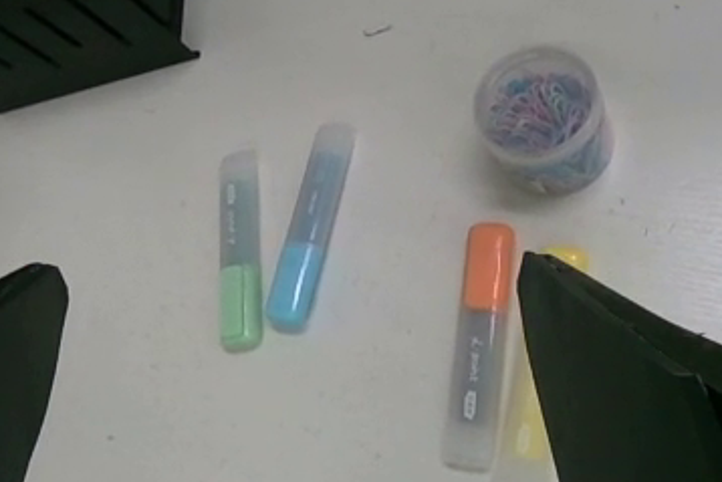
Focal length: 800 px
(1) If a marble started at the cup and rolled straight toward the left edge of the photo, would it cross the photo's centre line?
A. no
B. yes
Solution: B
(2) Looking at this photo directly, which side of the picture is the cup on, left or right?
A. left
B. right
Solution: B
